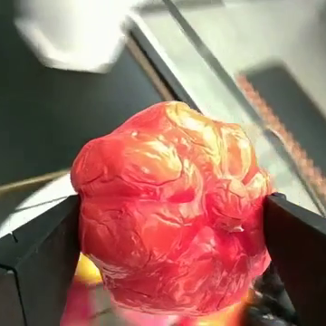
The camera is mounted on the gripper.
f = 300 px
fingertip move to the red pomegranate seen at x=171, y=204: 0.2 in left; 0.4 in up; 0.5 in back
